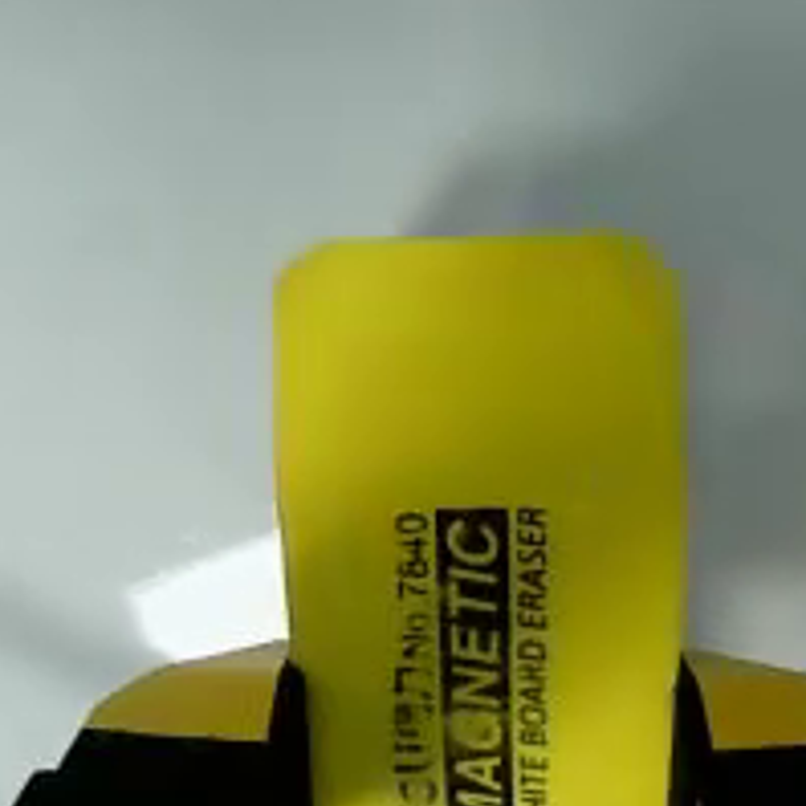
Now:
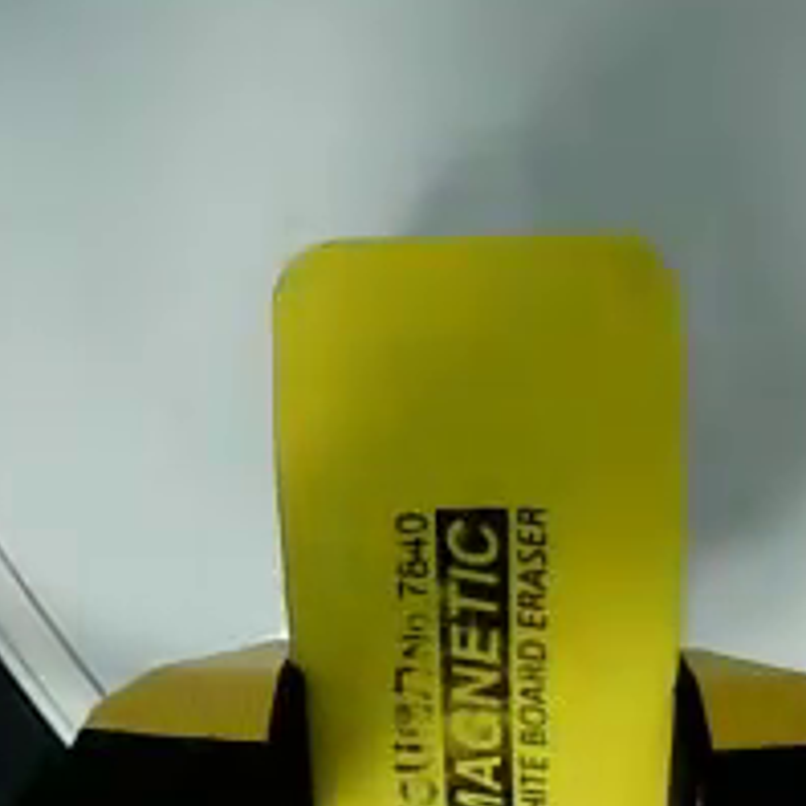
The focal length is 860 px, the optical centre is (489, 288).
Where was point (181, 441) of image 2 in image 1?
out of view
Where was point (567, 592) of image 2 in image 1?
moved
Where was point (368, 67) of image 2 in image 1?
out of view
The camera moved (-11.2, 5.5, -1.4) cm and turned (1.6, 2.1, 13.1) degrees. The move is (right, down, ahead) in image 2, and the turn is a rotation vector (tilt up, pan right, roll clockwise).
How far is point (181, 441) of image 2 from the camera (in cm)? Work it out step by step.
Same point in image 1: out of view, so can't triangulate
Depth by eye ≈ 15.9 cm
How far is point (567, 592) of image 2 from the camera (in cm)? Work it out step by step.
Same point in image 1: it moved, so can't triangulate
Depth by eye ≈ 9.4 cm
